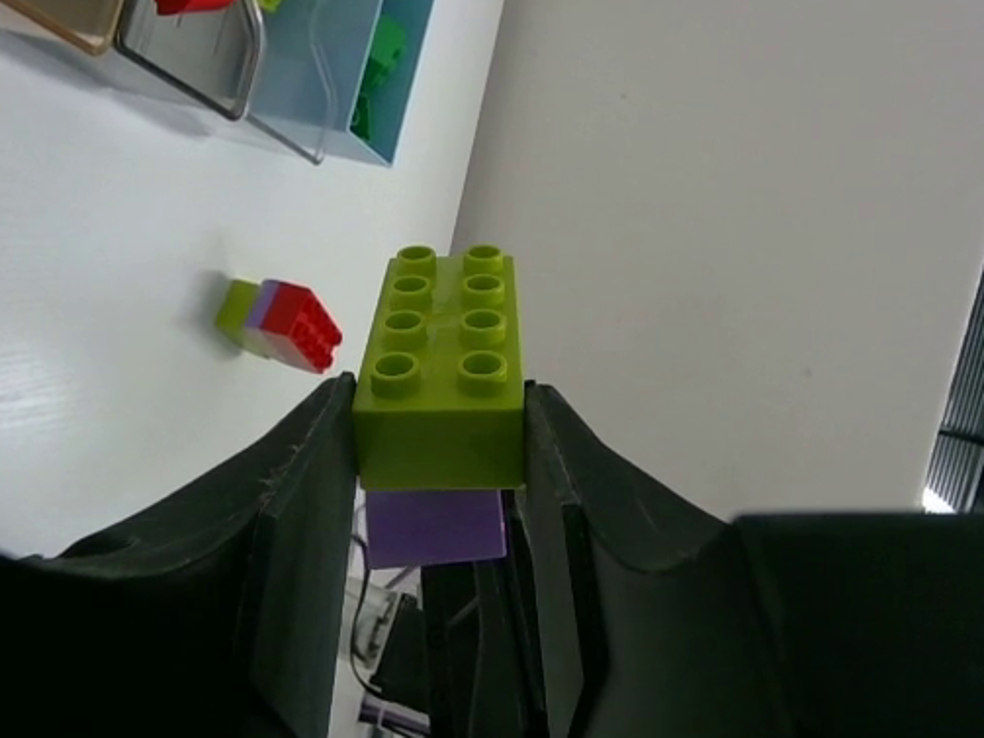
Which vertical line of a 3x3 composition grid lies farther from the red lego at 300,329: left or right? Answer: right
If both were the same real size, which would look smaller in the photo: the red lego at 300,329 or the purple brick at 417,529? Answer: the red lego
